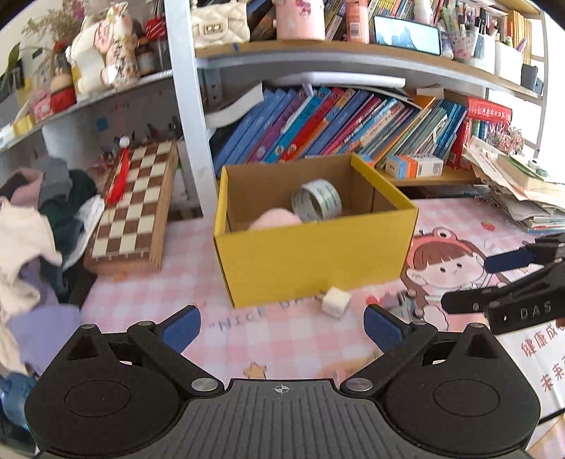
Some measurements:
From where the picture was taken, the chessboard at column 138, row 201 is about 41 cm away.
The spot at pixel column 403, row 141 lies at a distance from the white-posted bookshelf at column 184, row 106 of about 48 cm.
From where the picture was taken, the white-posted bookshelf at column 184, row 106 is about 39 cm away.
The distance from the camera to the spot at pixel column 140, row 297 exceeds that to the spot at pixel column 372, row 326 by 23 cm.
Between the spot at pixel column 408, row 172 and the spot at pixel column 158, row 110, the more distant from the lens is the spot at pixel column 158, row 110.
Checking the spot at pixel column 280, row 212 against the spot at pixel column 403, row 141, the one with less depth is the spot at pixel column 280, row 212.
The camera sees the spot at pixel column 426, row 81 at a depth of 61 cm.
